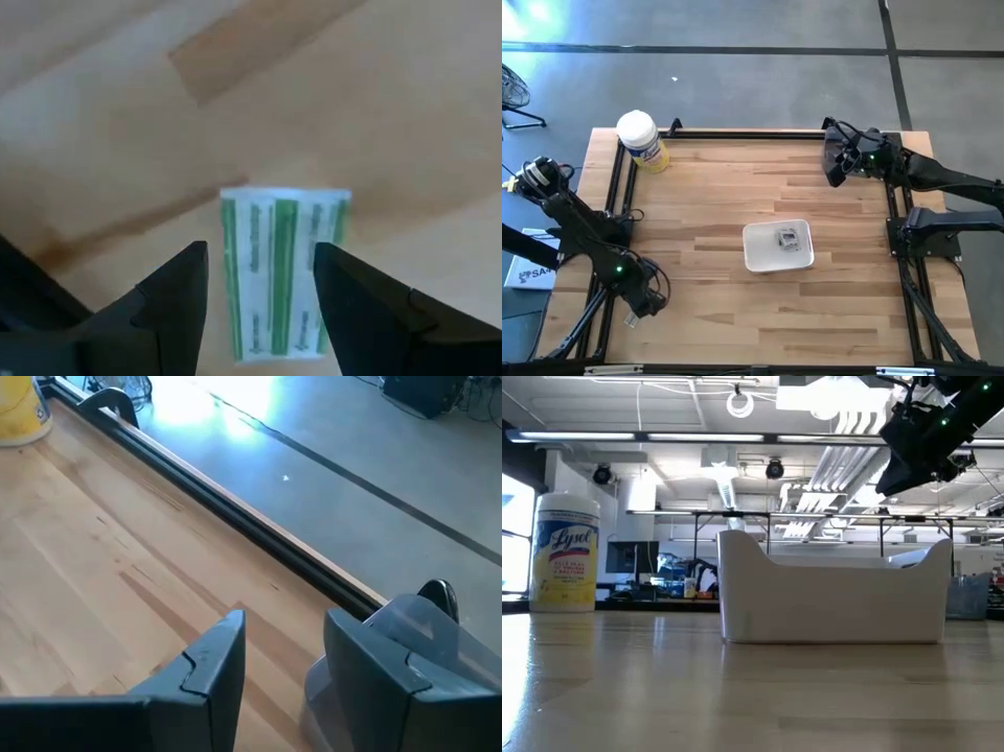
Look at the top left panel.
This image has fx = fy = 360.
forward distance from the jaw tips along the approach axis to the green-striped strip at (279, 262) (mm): 24
